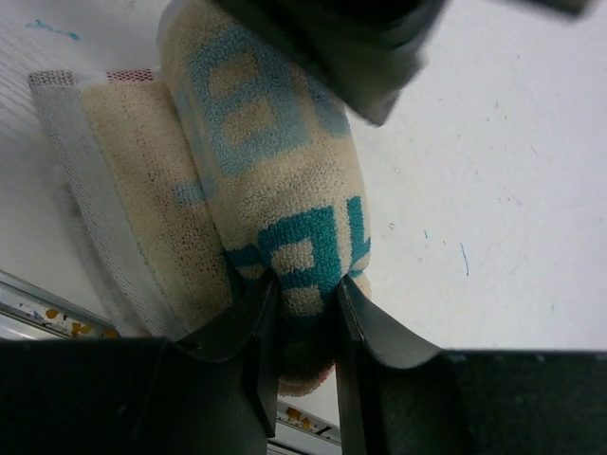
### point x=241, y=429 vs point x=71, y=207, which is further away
Point x=71, y=207.

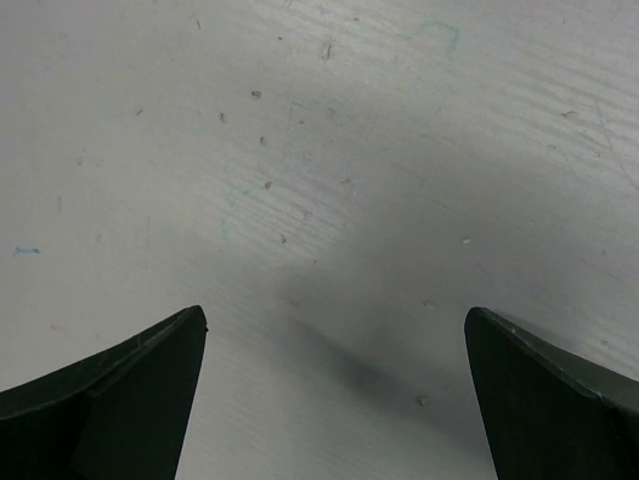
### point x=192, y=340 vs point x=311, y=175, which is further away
Point x=311, y=175.

